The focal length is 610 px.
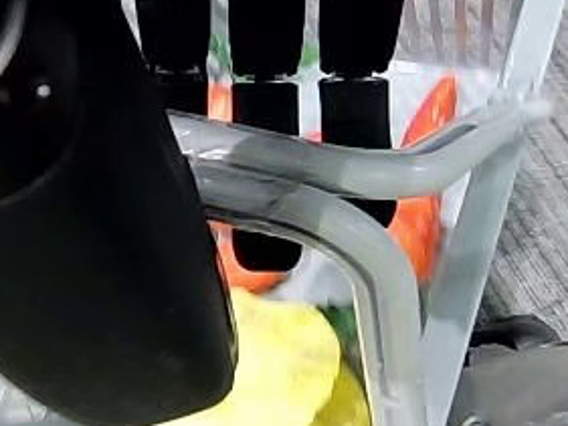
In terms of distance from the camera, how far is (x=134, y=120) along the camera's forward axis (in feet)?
0.200

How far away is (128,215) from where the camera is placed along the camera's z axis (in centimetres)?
6.3

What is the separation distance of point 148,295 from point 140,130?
0.066 feet

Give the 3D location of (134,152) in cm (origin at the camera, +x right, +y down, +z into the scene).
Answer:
(-1.6, -0.6, 6.2)

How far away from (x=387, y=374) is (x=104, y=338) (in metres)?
0.109

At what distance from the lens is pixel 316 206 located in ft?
0.373

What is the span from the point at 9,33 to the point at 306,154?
0.070 meters

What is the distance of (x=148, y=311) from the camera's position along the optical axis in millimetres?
72

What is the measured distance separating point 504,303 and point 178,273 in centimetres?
55.9

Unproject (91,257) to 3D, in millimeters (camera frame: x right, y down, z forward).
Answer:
(-20, 5, 63)

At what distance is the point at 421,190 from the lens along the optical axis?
0.124 m

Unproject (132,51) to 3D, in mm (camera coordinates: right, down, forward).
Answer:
(-16, -17, 62)

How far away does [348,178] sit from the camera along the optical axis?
0.115 m

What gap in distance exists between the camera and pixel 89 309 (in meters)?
0.068

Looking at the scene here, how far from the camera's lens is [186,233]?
73 millimetres

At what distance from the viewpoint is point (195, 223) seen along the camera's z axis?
75 millimetres
